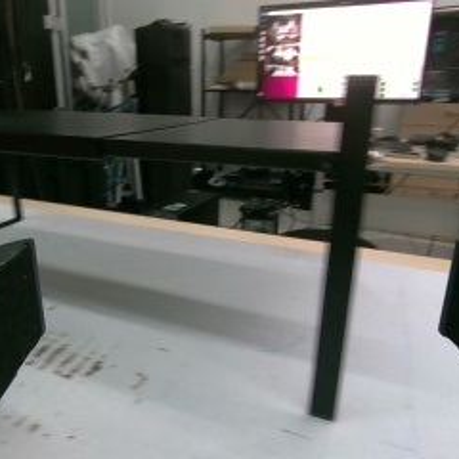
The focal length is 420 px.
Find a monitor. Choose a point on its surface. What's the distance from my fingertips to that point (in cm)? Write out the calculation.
Where the fingertips would meet: at (235, 252), depth ~ 11.2 cm
Monitor: at (327, 41), depth ~ 152.6 cm
Forward = object depth - fingertip depth = 152.6 - 11.2 = 141.4 cm
Right of the fingertips ~ 45.4 cm
Down from the fingertips ~ -69.7 cm
Distance = sqrt(forward**2 + right**2 + down**2) = sqrt(141.4**2 + 45.4**2 + (-69.7)**2) = 164.1 cm
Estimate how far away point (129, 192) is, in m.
2.59
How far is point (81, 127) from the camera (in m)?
0.30
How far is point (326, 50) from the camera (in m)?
1.54
